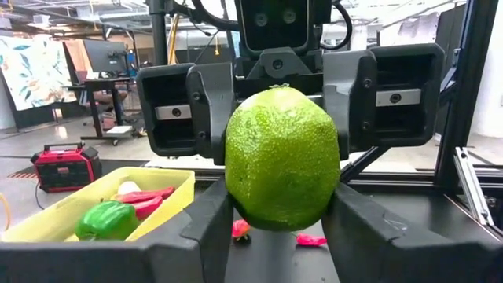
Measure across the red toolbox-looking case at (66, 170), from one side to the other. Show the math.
Actual span ≈ 45.9 cm
Opposite edges: (64, 144), (68, 190)
Span in pixels = √((68 - 64)² + (190 - 144)²) = 46 px
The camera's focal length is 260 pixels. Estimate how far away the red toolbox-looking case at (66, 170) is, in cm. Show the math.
Depth = focal length × actual span / span in pixels = 260 × 45.9 / 46 = 259.4 cm
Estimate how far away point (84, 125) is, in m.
4.831
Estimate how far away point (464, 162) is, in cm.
49.2
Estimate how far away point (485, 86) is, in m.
3.423
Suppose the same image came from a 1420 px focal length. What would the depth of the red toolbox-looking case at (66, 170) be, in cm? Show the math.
Depth = focal length × actual span / span in pixels = 1420 × 45.9 / 46 = 1416.9 cm
